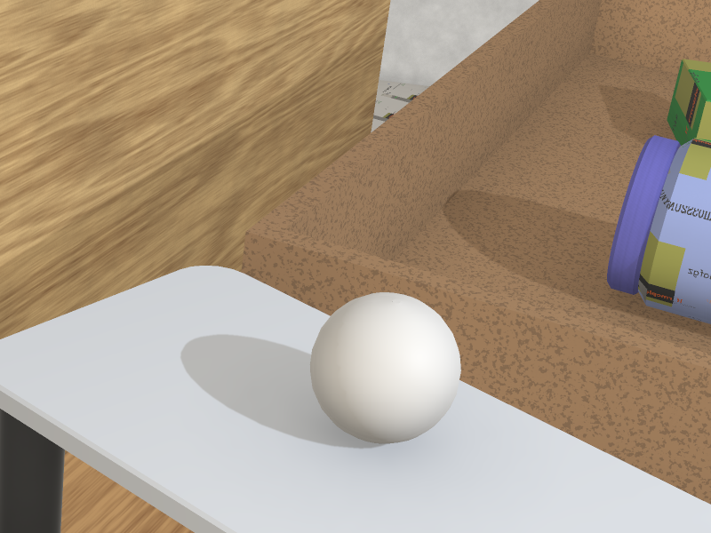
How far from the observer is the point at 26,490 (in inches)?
16.13

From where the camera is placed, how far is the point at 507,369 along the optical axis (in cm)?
48.4

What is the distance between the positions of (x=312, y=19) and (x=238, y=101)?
0.417 feet

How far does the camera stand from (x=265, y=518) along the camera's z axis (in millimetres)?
358

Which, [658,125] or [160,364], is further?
[658,125]

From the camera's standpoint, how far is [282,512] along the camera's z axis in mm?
361

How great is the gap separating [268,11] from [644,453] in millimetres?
594

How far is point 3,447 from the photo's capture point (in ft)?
1.331

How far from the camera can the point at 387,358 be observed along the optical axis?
1.220ft

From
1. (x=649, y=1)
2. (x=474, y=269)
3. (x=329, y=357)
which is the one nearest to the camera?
(x=329, y=357)

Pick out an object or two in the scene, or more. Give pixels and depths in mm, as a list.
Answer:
- jar [667, 229]: 609 mm

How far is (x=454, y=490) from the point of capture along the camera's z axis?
0.380 meters

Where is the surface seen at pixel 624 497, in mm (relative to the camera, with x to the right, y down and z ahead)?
(76, 65, 389)

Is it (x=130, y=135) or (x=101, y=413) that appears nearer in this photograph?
(x=101, y=413)

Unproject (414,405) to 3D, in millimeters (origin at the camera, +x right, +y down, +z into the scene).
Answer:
(16, 38, 375)

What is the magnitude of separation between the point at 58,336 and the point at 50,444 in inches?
1.46

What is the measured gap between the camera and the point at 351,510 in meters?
0.366

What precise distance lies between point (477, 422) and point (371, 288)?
92 millimetres
